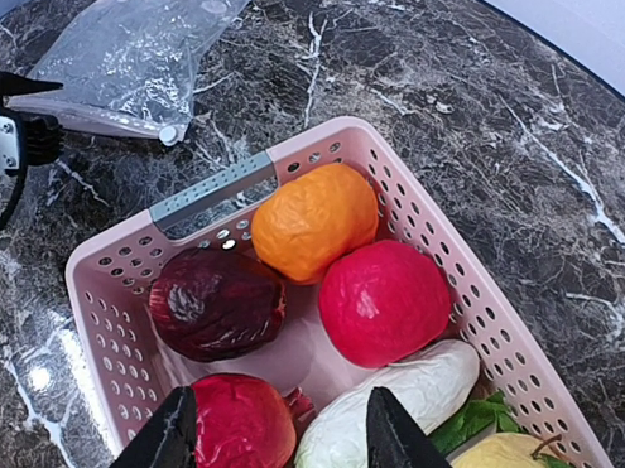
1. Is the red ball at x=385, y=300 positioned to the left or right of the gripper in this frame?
right
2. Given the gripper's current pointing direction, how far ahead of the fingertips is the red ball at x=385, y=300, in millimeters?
104 millimeters
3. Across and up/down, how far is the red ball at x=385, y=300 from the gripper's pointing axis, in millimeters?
53 millimeters right / 56 millimeters down
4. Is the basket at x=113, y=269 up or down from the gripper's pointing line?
down
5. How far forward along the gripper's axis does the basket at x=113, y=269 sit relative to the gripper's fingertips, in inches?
6 inches
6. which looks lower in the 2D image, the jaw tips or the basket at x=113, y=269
the jaw tips
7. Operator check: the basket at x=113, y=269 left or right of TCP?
left
